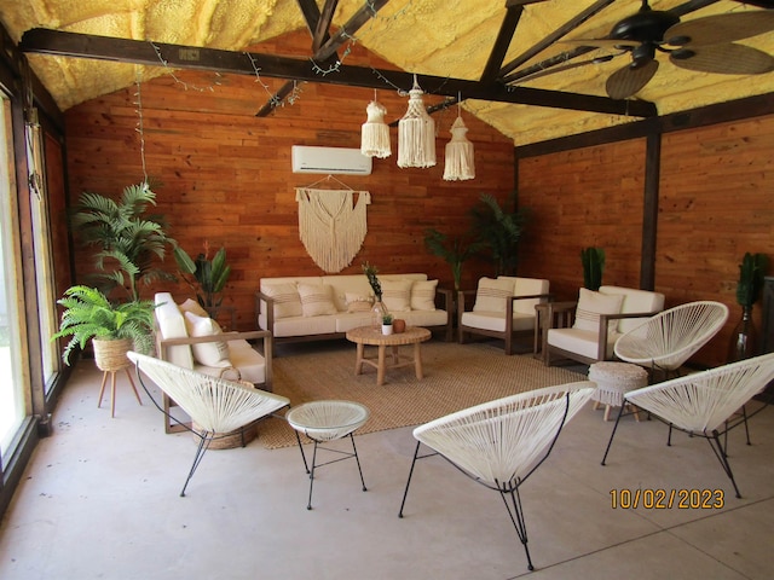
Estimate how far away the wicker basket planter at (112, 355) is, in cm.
376.2
